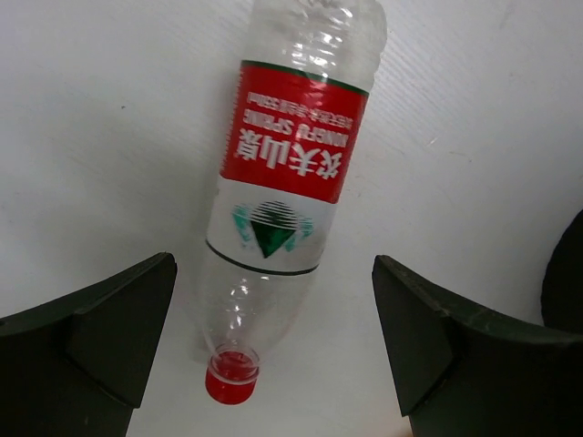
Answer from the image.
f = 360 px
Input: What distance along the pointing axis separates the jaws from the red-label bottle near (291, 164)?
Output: 3.7 centimetres.
